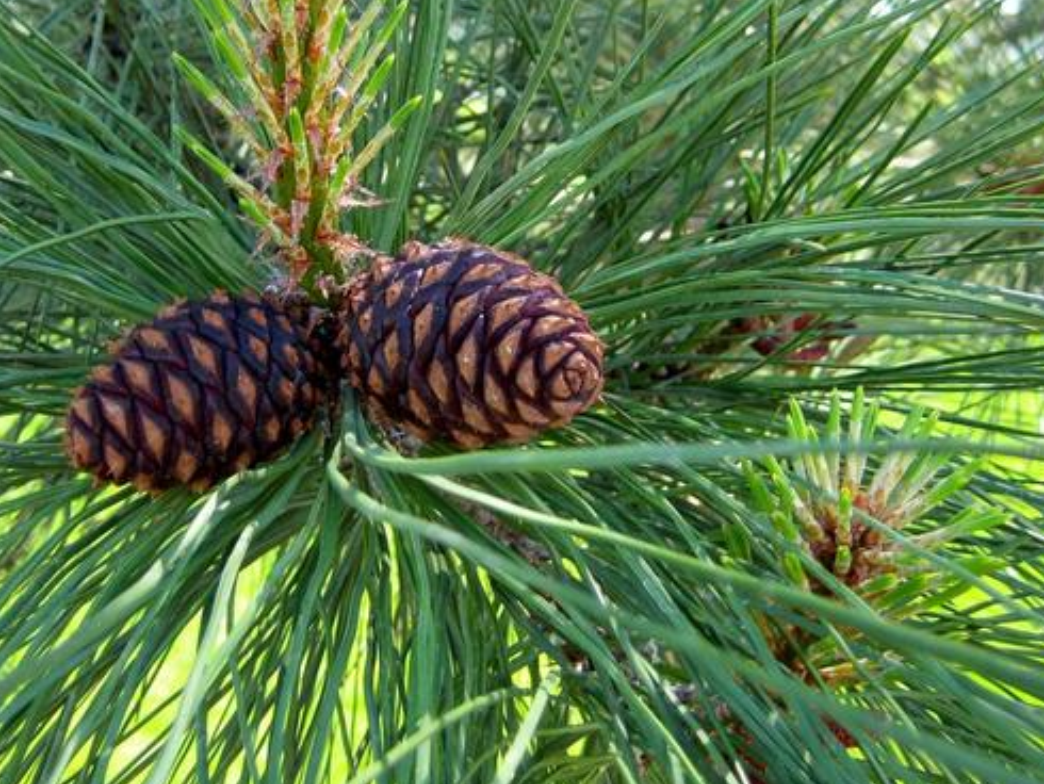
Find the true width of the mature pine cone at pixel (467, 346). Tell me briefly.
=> It measures about 5.0 cm.
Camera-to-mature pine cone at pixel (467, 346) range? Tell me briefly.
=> 49.9 cm from the camera.
